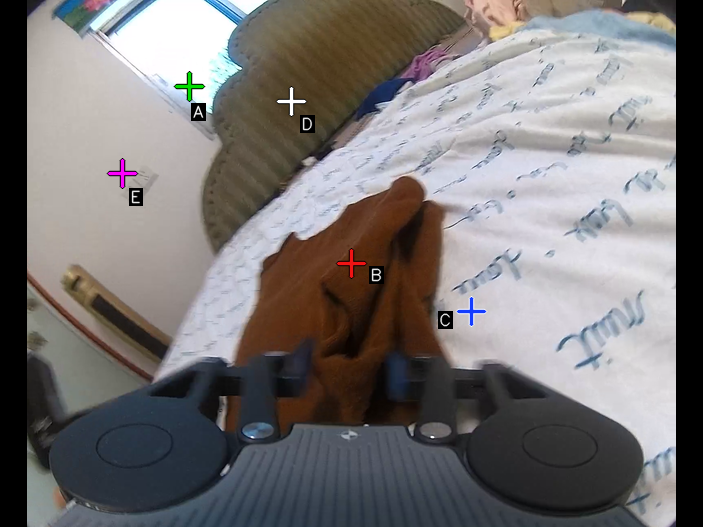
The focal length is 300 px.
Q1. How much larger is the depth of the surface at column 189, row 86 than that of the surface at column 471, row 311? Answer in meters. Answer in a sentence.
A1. The distance from the camera to the surface at column 189, row 86 exceeds that to the surface at column 471, row 311 by 0.928 m.

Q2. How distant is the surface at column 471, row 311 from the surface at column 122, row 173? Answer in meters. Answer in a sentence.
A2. The estimated distance from the surface at column 471, row 311 to the surface at column 122, row 173 is 1.457 m.

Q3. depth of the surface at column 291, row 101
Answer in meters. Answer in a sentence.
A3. The distance from the camera to the surface at column 291, row 101 is 1.199 m.

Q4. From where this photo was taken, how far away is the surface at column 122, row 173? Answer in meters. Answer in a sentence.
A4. By my estimate, the surface at column 122, row 173 is 1.019 m from the camera.

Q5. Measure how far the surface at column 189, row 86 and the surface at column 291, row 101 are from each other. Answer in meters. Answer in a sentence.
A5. The distance separating the surface at column 189, row 86 and the surface at column 291, row 101 is roughly 0.516 m.

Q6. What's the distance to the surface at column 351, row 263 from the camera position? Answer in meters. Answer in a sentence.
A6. Looking through the camera, the surface at column 351, row 263 is about 0.162 m away.

